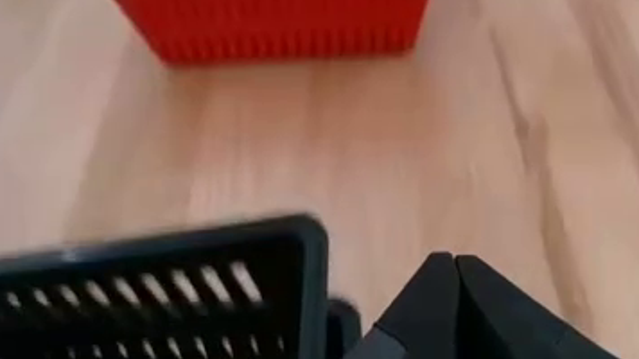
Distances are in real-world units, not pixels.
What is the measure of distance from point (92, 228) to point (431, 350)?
199 mm

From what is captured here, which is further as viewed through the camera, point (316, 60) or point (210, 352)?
point (316, 60)

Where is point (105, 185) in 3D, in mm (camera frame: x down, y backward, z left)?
(3, -254, 87)

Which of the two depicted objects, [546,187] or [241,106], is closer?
[546,187]

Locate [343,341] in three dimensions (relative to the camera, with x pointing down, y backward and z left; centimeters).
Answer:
(3.9, -13.9, -0.6)

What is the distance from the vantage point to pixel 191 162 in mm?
257

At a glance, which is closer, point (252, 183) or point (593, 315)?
point (593, 315)

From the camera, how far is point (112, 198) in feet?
0.816

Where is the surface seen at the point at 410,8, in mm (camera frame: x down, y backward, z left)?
(-78, -263, -42)

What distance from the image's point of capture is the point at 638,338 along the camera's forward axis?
185 mm

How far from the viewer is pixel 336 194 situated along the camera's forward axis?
0.238m

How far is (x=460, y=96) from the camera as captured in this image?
26.7 cm

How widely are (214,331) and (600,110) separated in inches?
7.65

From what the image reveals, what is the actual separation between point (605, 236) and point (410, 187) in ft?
0.259

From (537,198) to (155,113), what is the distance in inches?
6.89

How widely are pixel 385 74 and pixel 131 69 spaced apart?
0.410 feet

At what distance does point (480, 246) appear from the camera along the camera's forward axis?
21.5cm

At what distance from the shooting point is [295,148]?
25.6 cm

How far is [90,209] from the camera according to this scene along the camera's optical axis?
246 mm

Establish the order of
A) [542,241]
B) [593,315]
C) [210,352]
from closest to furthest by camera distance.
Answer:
[210,352] → [593,315] → [542,241]

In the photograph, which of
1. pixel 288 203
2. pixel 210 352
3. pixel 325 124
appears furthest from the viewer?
pixel 325 124

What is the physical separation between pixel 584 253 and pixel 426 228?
6.1 cm

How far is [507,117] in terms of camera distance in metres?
0.256
